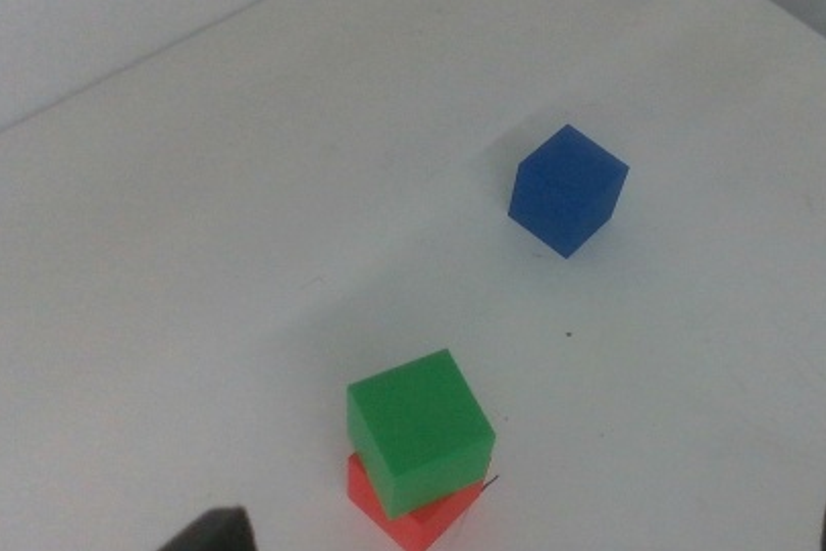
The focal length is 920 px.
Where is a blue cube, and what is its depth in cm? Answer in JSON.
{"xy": [572, 172], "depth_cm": 58.3}
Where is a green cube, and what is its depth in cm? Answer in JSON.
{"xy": [423, 435], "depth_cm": 40.8}
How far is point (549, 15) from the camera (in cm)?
75.9
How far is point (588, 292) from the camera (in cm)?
60.1
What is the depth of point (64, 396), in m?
0.520
